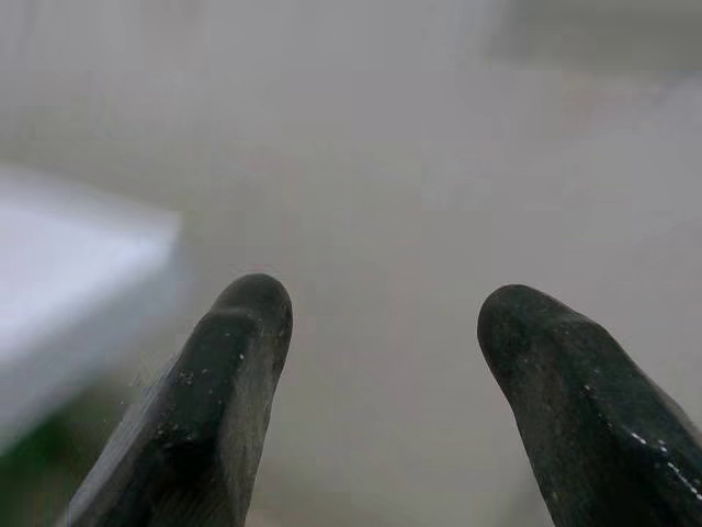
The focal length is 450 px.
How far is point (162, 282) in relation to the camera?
0.883ft

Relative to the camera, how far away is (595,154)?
26.3cm

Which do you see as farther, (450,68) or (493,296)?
(450,68)

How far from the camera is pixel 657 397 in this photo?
6.0cm

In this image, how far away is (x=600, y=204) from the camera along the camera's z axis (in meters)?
0.275

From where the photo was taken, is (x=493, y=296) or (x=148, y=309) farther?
(x=148, y=309)

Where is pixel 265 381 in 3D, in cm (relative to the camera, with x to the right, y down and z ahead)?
(-1.6, 2.1, 8.0)

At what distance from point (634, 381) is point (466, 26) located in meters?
0.256

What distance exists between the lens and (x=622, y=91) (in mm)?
242

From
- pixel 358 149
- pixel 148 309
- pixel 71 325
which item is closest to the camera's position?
pixel 71 325

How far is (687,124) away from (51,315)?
0.356 meters

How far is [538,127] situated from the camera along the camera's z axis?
0.269m

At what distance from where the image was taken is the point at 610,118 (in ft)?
0.821

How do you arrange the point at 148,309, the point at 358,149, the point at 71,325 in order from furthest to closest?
the point at 358,149, the point at 148,309, the point at 71,325

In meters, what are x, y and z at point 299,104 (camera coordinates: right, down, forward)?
(-0.043, -0.123, 0.335)

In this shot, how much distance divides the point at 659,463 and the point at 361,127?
299 mm

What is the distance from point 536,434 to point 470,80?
248mm

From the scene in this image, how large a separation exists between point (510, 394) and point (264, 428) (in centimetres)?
5.0

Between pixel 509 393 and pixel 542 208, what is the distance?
230mm

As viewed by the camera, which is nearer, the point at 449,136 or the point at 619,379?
the point at 619,379

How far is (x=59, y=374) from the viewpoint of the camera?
8.60 inches

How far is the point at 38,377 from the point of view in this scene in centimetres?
21.0

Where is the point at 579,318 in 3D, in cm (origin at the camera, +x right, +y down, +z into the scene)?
(3.9, 1.0, 7.7)
